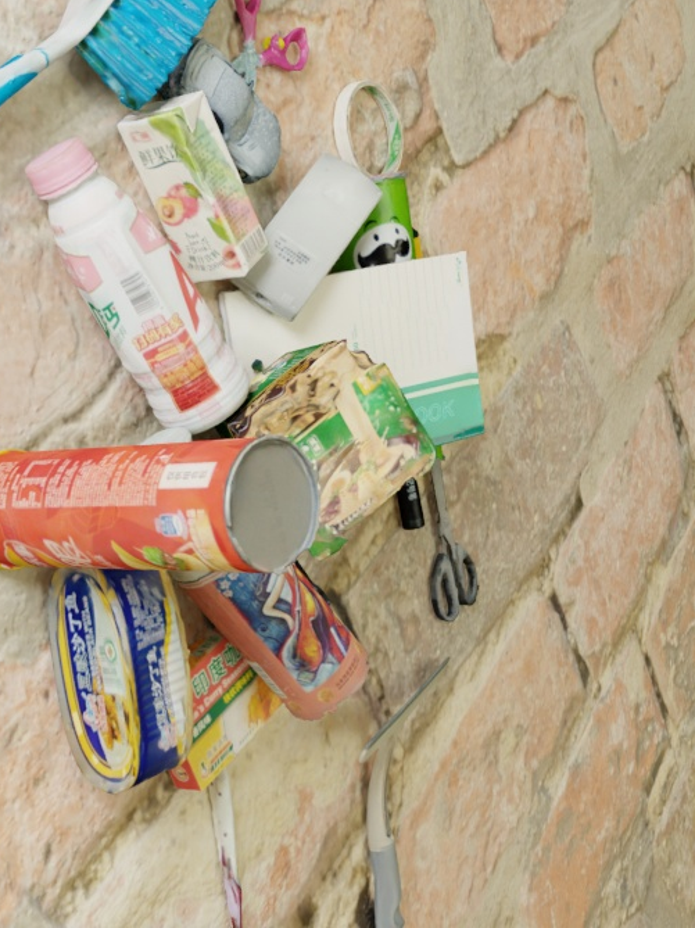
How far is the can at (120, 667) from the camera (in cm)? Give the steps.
Edges: (105, 569), (130, 788)
Actual span ≈ 13.5 cm
Span in the image = √((130 − 105)² + (788 − 569)²) = 220 px
Focal length ≈ 1270 px
Depth = focal length × actual span / span in the image = 1270 × 13.5 / 220 = 77.9 cm
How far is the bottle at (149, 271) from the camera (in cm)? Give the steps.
Edges: (51, 148), (217, 426)
Actual span ≈ 20.5 cm
Span in the image = √((217 − 51)² + (426 − 148)²) = 324 px
Depth = focal length × actual span / span in the image = 1270 × 20.5 / 324 = 80.4 cm
